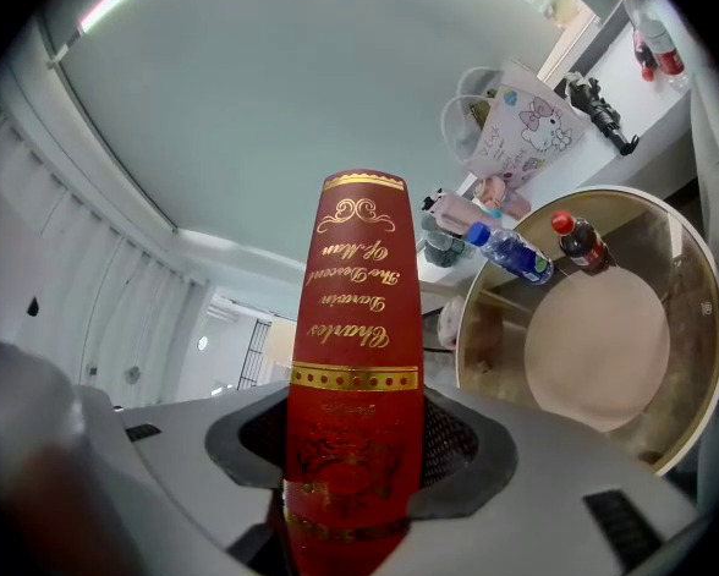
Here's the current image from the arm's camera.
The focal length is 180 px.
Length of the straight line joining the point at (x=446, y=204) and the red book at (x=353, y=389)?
58.6 centimetres
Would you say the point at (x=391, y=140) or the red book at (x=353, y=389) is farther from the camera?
the point at (x=391, y=140)
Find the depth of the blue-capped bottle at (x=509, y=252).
27.5 centimetres
